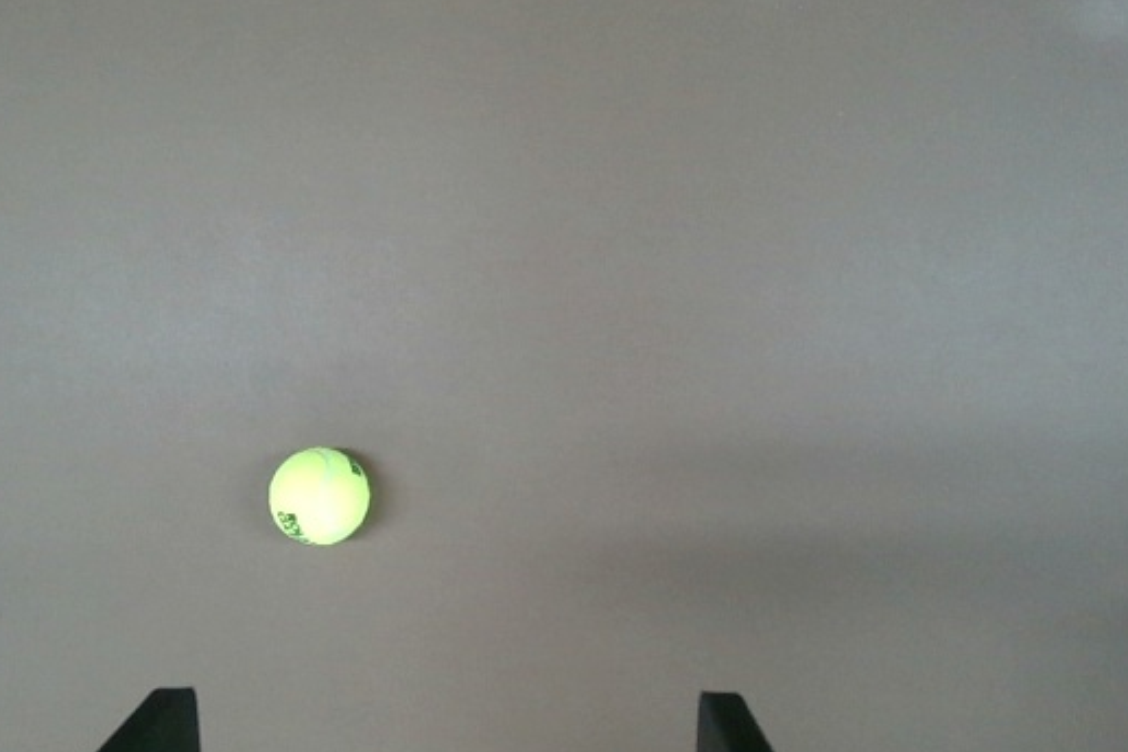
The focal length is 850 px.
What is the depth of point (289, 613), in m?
0.632
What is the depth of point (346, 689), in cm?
63.6
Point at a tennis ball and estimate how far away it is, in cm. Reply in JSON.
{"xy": [320, 495], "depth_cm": 56.6}
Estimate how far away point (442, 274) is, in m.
0.615
